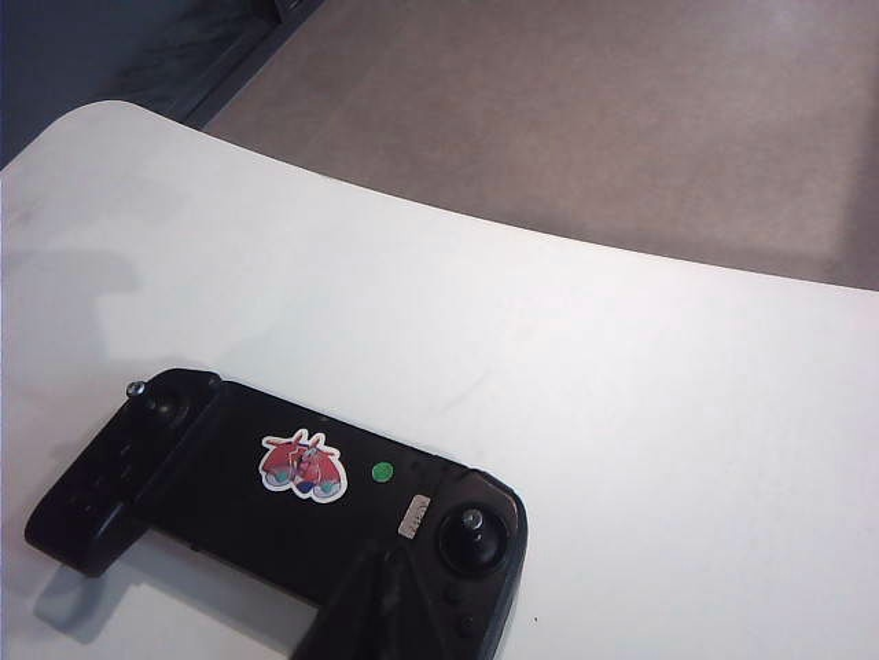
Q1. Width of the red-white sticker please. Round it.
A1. 1 inch

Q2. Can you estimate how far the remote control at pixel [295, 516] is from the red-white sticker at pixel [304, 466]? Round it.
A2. 1 inch

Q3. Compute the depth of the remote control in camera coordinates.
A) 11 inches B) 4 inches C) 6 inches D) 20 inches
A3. A

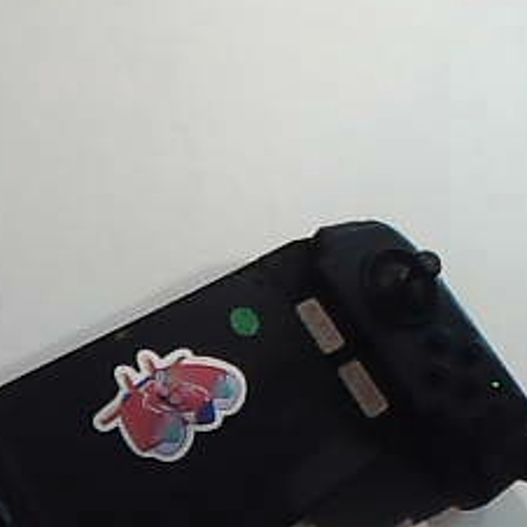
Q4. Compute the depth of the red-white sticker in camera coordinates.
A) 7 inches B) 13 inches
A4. B

